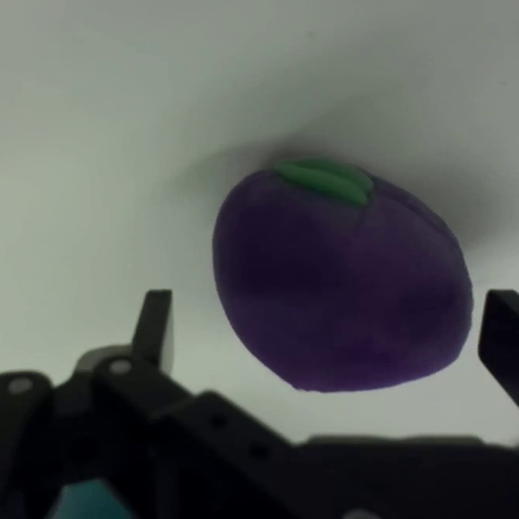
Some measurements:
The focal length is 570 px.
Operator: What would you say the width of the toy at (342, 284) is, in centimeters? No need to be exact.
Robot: 7 centimeters.
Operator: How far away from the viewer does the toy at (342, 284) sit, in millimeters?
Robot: 158 millimeters.
